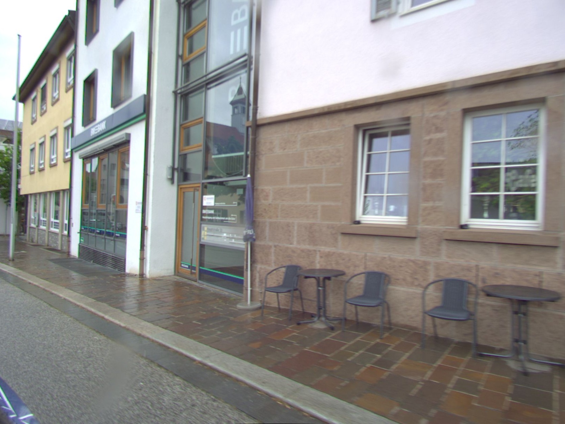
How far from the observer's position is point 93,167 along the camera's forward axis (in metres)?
12.8

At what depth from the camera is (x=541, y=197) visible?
4077 mm

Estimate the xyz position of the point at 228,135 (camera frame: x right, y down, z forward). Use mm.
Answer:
(-1193, -1648, 7798)

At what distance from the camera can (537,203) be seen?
409cm

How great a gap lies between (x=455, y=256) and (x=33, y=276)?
9.80m

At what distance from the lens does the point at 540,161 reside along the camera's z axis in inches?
160

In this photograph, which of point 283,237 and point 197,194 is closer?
point 283,237

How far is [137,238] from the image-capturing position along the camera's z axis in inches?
358

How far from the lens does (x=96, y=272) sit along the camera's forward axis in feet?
32.2

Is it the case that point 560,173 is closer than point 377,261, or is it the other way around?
point 560,173

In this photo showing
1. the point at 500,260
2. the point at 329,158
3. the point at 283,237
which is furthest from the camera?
the point at 283,237

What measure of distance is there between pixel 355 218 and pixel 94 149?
10.2 metres

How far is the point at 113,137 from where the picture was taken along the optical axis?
10348 millimetres

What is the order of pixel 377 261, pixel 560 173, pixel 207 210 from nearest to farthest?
pixel 560 173, pixel 377 261, pixel 207 210

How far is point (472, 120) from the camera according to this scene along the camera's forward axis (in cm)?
451

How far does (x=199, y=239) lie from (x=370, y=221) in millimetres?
5537

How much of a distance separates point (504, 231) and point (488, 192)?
550mm

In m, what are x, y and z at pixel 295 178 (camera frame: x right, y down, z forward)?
(0.21, -0.55, 5.89)

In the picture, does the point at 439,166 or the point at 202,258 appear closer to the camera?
the point at 439,166

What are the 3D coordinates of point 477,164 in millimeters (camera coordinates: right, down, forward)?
(2438, -572, 4441)

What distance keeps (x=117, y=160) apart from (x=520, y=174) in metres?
11.3

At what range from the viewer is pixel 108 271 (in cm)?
988

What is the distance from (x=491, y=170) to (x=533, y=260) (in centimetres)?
123
